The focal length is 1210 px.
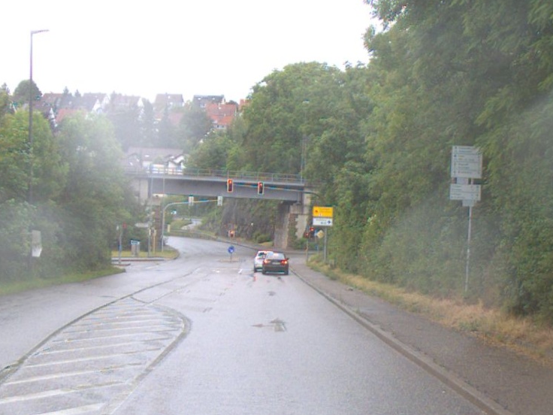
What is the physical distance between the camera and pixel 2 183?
46406 millimetres

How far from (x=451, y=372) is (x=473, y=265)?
1711 centimetres

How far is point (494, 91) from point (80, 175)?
39659 millimetres

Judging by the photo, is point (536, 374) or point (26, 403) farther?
point (536, 374)

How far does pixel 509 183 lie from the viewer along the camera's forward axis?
2343 centimetres

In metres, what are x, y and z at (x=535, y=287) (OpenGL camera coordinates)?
(4.67, -1.37, -21.73)

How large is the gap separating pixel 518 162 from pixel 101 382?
11.8m

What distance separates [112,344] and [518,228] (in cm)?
799

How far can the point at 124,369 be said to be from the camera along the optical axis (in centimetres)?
1600

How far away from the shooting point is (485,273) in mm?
30140

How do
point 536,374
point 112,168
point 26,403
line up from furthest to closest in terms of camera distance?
point 112,168 → point 536,374 → point 26,403

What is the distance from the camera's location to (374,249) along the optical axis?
6020 cm

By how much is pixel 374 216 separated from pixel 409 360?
154 ft

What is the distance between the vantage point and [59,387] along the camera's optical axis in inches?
545

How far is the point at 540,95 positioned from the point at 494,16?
5.80 ft

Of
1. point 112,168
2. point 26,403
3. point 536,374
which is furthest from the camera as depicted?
point 112,168

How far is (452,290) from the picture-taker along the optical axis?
35.1m

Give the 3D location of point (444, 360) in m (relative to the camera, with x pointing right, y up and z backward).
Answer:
(2.33, -2.02, -16.74)

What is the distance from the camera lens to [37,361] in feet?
55.0

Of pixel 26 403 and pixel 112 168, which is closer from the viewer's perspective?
pixel 26 403

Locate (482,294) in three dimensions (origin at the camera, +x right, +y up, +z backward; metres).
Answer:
(5.22, -2.09, -30.51)

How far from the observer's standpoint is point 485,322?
84.4 feet
